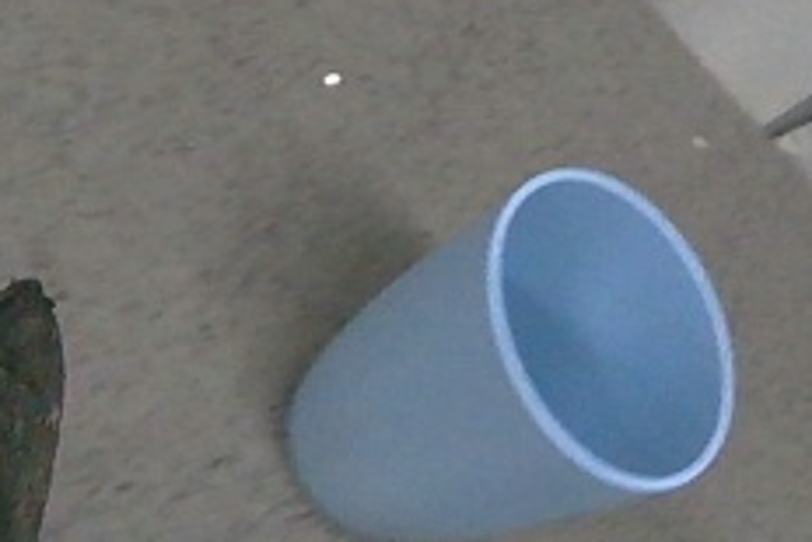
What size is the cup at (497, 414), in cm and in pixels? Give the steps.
Actual size ≈ 11.6 cm
Opposite edges: (345, 531), (699, 262)
Size in the image = √((699 − 345)² + (531 − 262)²) = 445 px
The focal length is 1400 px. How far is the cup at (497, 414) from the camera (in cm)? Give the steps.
Depth = focal length × actual size ÷ size in the image = 1400 × 11.6 ÷ 445 = 36.5 cm
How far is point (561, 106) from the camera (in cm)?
53.4
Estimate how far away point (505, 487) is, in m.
0.32
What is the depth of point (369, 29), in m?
0.48
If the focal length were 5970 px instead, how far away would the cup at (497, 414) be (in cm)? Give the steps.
Depth = focal length × actual size ÷ size in the image = 5970 × 11.6 ÷ 445 = 155.6 cm
